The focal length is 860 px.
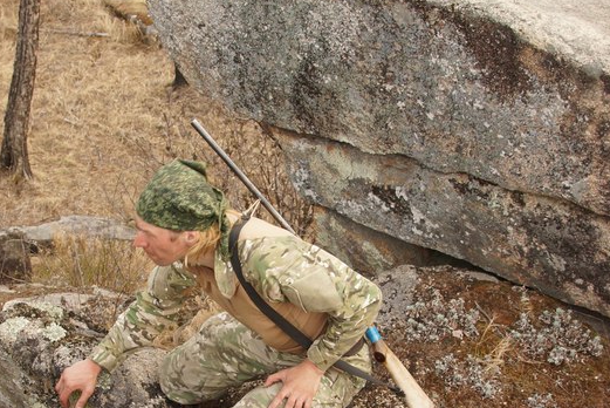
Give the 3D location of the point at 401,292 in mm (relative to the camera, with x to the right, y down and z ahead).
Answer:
(519, 488, 4676)

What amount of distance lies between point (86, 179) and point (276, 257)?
29.1 ft

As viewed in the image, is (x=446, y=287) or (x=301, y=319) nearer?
(x=301, y=319)

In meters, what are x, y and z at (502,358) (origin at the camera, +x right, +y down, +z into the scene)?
(0.97, 0.77, 4.24)

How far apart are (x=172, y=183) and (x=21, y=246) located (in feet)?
16.8

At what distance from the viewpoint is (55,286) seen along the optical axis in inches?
265

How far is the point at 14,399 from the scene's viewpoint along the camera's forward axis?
4243 millimetres

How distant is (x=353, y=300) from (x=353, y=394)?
0.70m

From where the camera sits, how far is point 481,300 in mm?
4551

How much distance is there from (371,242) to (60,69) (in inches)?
409

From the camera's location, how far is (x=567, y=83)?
4.00 m

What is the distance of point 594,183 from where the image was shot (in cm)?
403

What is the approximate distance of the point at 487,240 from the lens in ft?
15.1

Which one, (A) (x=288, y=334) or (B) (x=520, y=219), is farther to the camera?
(B) (x=520, y=219)

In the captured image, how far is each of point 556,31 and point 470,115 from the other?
54 centimetres

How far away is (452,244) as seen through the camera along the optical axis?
4.77 meters

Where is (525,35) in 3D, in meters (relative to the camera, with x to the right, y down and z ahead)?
(0.99, -0.75, 4.07)

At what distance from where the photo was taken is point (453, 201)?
4649 mm

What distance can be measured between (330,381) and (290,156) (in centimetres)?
195

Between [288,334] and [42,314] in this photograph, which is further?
[42,314]

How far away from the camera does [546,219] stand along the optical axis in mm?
4339
